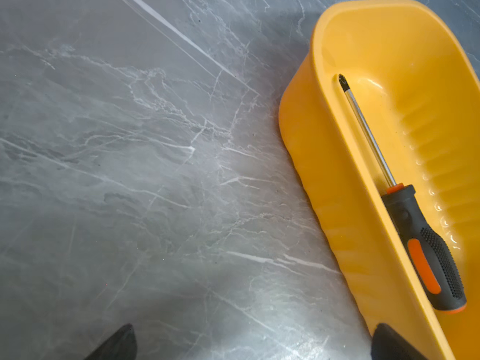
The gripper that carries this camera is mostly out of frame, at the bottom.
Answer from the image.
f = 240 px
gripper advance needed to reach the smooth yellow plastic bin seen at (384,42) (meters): 0.170
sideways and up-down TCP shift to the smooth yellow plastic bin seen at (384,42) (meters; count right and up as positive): [+0.107, +0.106]
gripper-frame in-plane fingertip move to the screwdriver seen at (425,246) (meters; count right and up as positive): [+0.131, -0.026]
